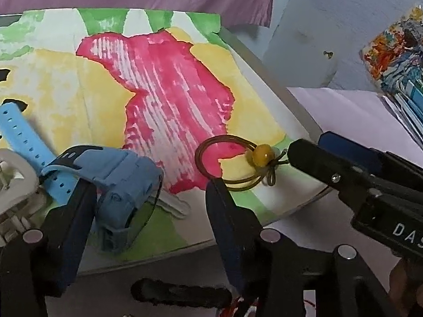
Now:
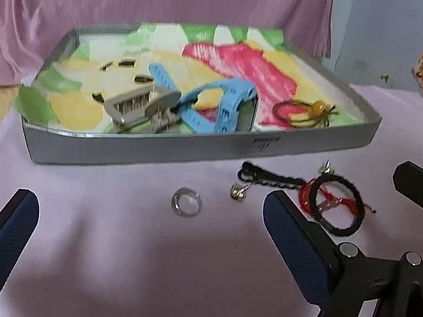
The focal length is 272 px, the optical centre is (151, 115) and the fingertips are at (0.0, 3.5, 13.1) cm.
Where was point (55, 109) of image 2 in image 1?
out of view
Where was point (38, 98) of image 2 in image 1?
out of view
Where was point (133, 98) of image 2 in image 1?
out of view
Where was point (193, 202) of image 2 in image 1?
out of view
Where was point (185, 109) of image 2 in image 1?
[54, 179]
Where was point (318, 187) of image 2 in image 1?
[246, 314]
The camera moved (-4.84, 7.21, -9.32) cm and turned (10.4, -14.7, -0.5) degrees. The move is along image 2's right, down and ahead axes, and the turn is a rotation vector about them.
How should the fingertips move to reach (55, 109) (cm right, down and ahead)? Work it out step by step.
Same point in image 1: out of view, so can't triangulate
Estimated depth ≈ 23.5 cm
Right of the camera ≈ -8.7 cm
Down from the camera ≈ -0.6 cm
From the fingertips = (right, down, depth) − fingertips = (-8.7, -0.6, 23.5) − (0.0, 3.5, 13.1) = (-8.7, -4.1, 10.4) cm
Would the fingertips close on that exact spot? no
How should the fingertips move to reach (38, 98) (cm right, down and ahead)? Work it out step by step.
Same point in image 1: out of view, so can't triangulate
Estimated depth ≈ 22.0 cm
Right of the camera ≈ -9.8 cm
Down from the camera ≈ -1.5 cm
From the fingertips = (right, down, depth) − fingertips = (-9.8, -1.5, 22.0) − (0.0, 3.5, 13.1) = (-9.8, -5.0, 8.9) cm
Would the fingertips close on that exact spot? no
